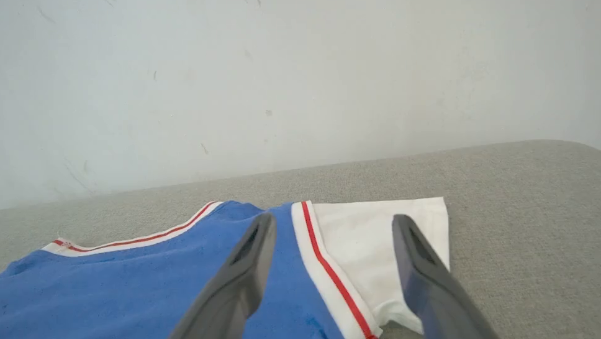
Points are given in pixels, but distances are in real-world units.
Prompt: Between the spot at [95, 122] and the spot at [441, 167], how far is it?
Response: 54.0 centimeters.

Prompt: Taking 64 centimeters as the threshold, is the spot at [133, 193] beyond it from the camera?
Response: No.

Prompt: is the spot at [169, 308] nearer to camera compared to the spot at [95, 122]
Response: Yes.

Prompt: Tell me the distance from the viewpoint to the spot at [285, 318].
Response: 19.1 centimeters.

